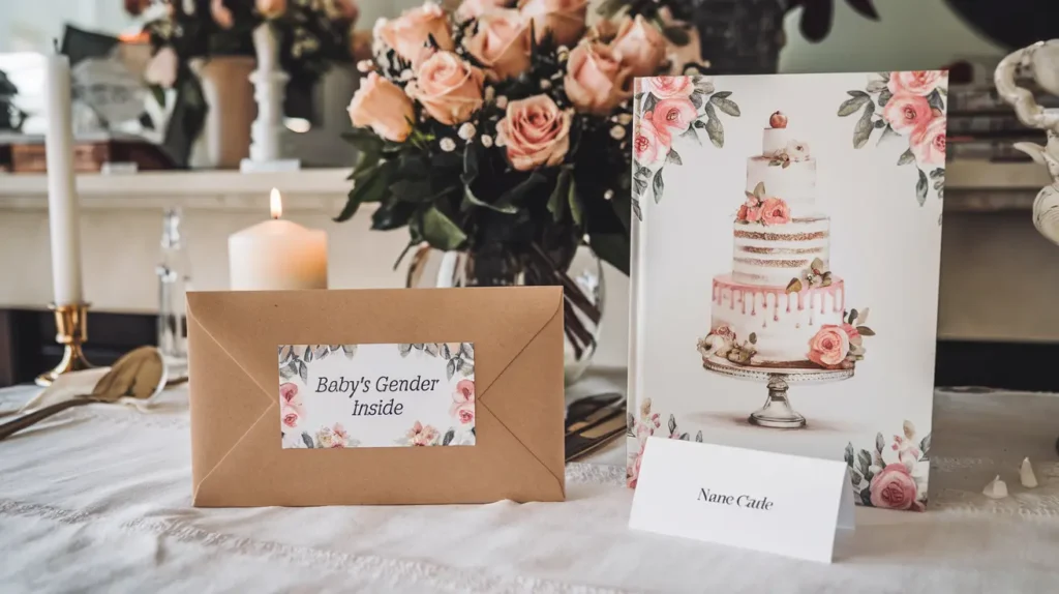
Query: what is distance of the kraft paper envelope to the camera
(Unit: cm)
Result: Approx. 51.0 cm.
Query: Distance, the greeting card at pixel (790, 268) to the kraft paper envelope at pixel (375, 471), in cm?
Result: Approx. 21.6 cm.
Query: How far away from the viewer does the spot at pixel (612, 349) sit, in cm?
Result: Approx. 87.3 cm.
